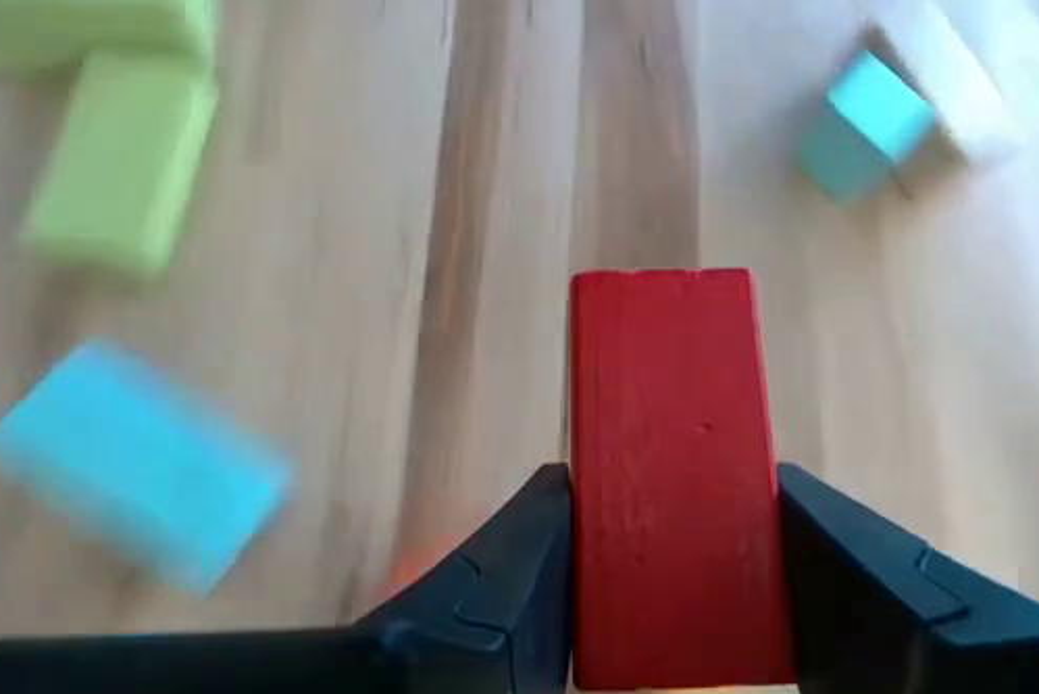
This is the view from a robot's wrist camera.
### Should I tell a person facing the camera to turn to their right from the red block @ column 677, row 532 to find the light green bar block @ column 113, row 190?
yes

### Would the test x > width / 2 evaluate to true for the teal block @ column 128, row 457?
no

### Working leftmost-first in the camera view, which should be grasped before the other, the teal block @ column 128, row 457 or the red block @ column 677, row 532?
the teal block

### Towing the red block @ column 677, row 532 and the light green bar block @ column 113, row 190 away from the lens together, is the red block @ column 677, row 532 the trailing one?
yes

